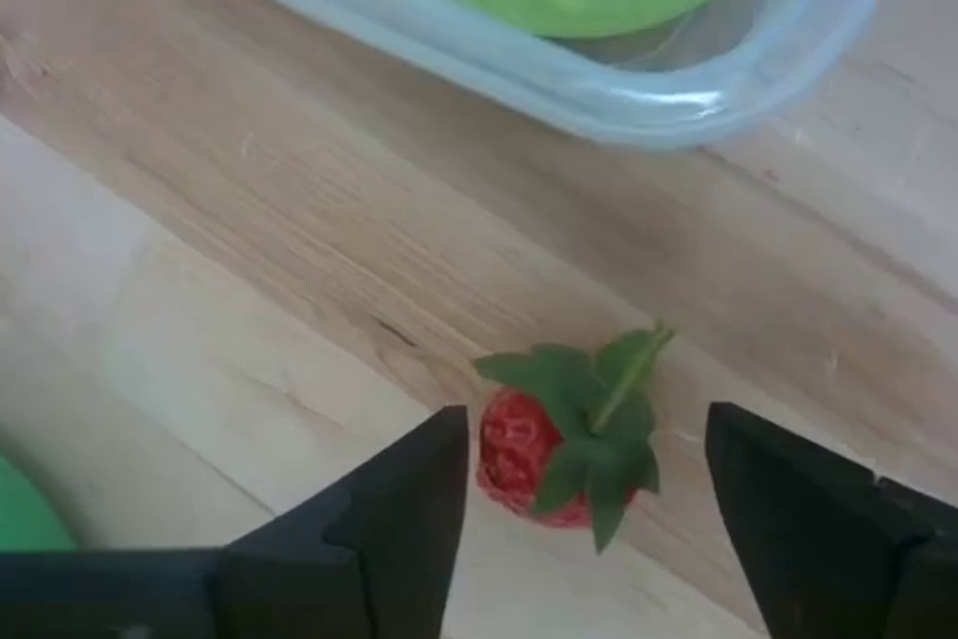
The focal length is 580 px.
In the image from the wrist camera, what shift lines the gripper up on the red strawberry @ [541, 453]? Measure in cm. Round it. Reply in plain English. Answer: Needs 1 cm left and 0 cm down to point at the red strawberry @ [541, 453].
Depth of the red strawberry @ [541, 453] from the viewer? Measure in cm. Round it. Tell me briefly. Answer: About 11 cm from the camera.
